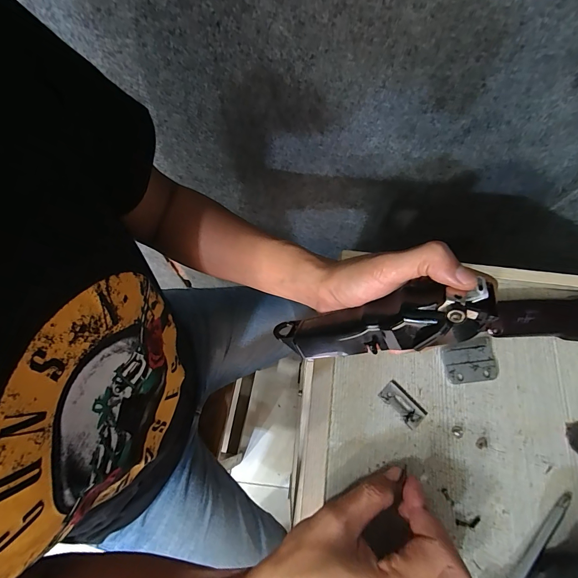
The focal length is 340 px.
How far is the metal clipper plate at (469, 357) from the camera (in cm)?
31.1
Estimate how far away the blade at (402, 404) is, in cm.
29.9
